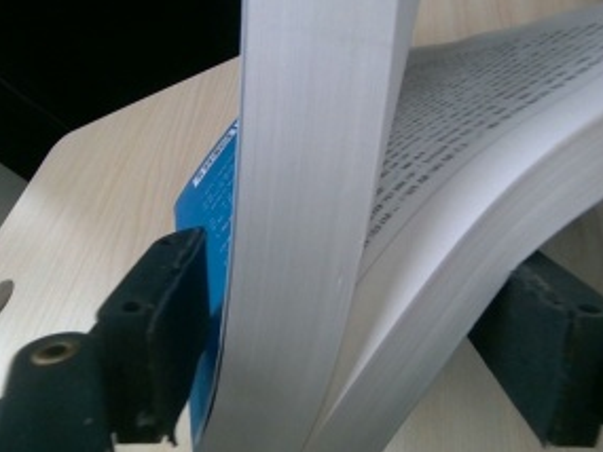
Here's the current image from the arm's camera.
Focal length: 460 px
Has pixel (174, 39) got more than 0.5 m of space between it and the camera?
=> yes
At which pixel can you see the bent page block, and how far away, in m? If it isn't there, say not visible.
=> (309, 222), 0.09 m
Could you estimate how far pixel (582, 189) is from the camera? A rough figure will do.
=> around 0.10 m
